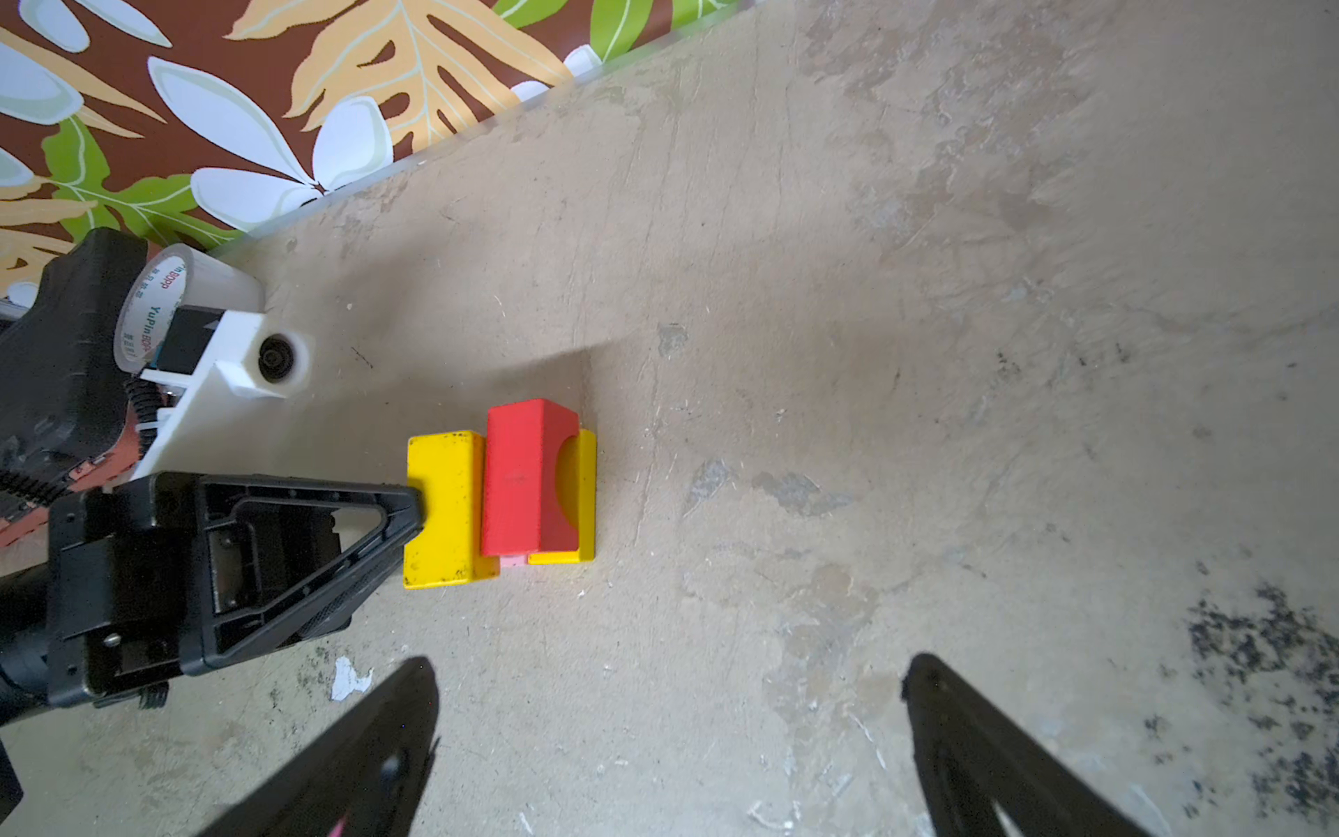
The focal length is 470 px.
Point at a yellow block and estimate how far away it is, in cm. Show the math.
Location: (443, 559)
Endpoints: (435, 435), (452, 584)
Span in pixels = √((452 - 435)² + (584 - 435)²) = 150 px
Real span ≈ 5.9 cm
Distance from the camera = focal length · real span / span in pixels = 470 · 5.9 / 150 = 18.5 cm
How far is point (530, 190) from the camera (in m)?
0.300
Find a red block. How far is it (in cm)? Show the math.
Location: (527, 524)
Endpoints: (529, 553), (531, 400)
Span in pixels = √((531 - 529)² + (553 - 400)²) = 153 px
Real span ≈ 5.9 cm
Distance from the camera = focal length · real span / span in pixels = 470 · 5.9 / 153 = 18.1 cm
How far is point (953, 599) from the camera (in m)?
0.170
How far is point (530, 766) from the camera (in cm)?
21.2
